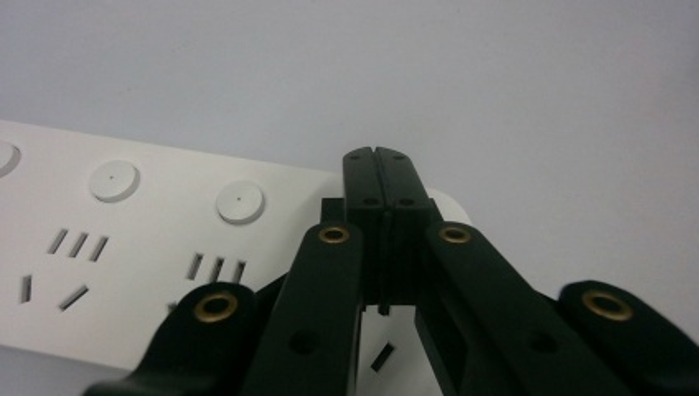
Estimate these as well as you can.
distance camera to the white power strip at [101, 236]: 10.7 cm
